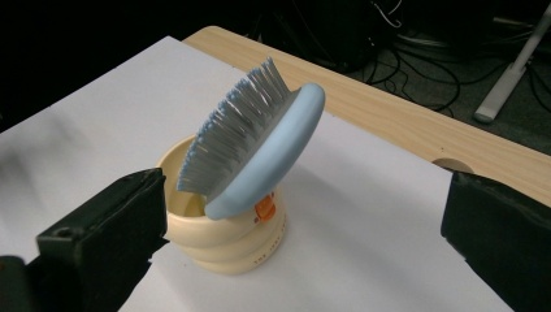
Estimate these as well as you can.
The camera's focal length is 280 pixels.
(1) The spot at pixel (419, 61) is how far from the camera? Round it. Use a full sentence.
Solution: Relative to the camera, the spot at pixel (419, 61) sits at a depth of 147cm.
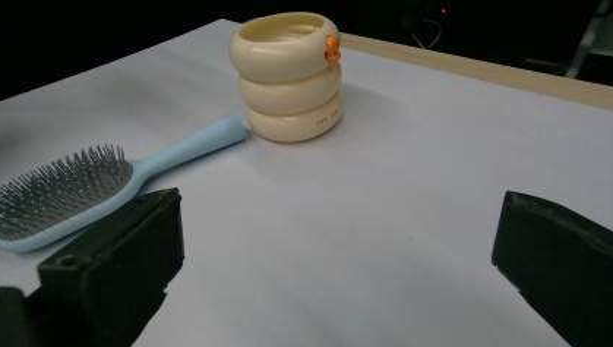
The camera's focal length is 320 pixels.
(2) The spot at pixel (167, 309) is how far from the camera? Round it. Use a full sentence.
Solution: Relative to the camera, the spot at pixel (167, 309) sits at a depth of 20cm.
